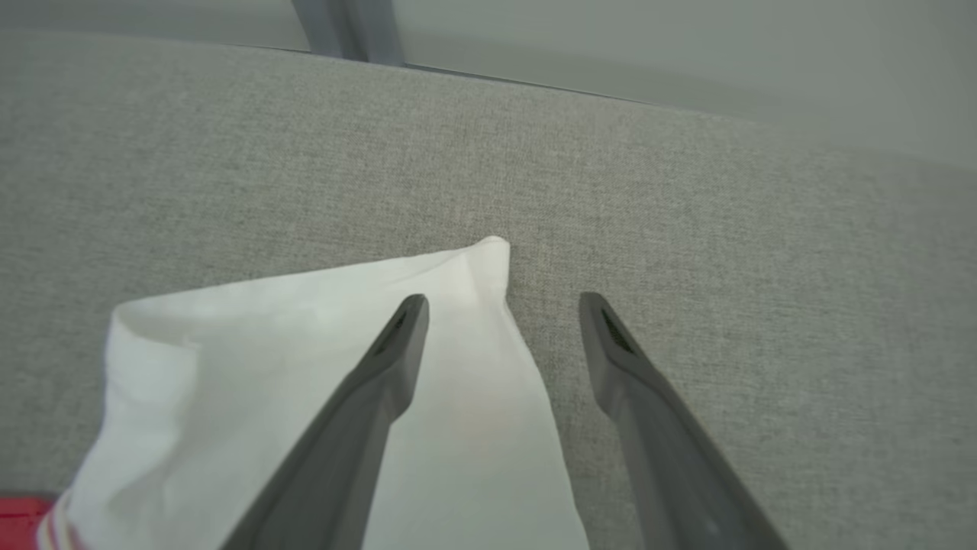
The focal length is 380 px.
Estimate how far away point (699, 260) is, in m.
0.142
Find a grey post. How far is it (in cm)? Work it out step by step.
Position in the image: (344, 30)
Edges: (305, 33), (398, 33)
Span in pixels = 398 − 305 = 93 px
Real span ≈ 11.4 cm
Distance from the camera = focal length × real span / span in pixels = 380 × 11.4 / 93 = 46.6 cm
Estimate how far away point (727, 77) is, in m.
0.414
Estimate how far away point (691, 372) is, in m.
0.129
